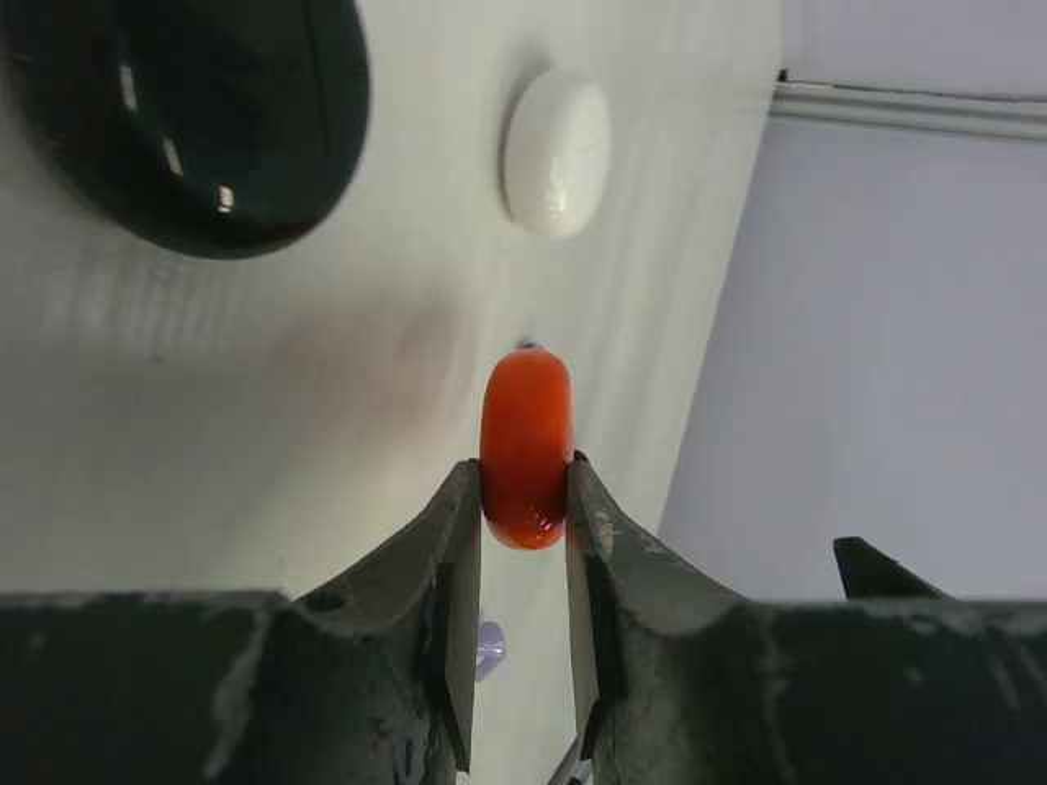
Any idea how wide the thing near [527, 426] is, in millimeters? A rough figure will do. Just the number.
=> 20
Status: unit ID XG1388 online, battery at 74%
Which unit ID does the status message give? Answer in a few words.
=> XG1388
What's the overall length of the thing near [527, 426], in millimeters? A rough figure will do. Just the number.
=> 47
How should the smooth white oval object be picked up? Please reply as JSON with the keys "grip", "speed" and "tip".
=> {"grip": "gentle but secure, across its narrower sides", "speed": "slow", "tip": "its smooth, rounded surface may slip, so centre the fingers before lifting"}
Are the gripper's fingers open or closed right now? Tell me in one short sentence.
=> The gripper is closed around an object.
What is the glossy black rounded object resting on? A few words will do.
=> A pale, light-coloured surface
